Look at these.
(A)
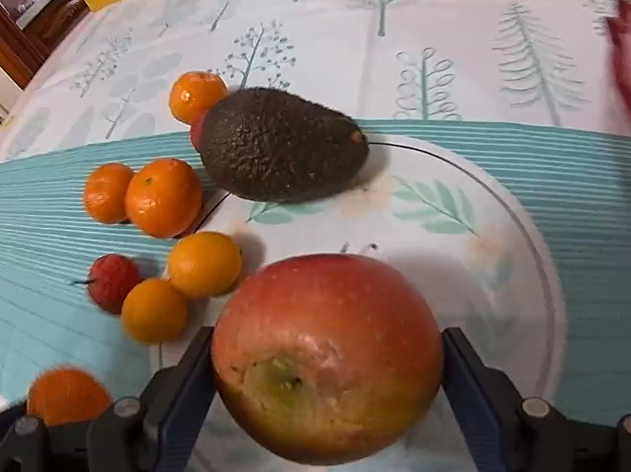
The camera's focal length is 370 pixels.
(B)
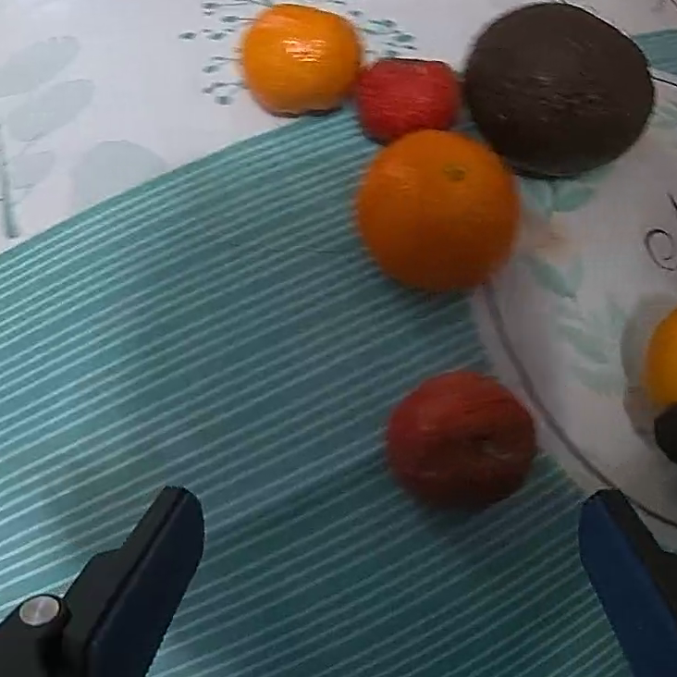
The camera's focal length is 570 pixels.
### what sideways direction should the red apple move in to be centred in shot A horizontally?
Right.

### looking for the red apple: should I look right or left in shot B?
Right.

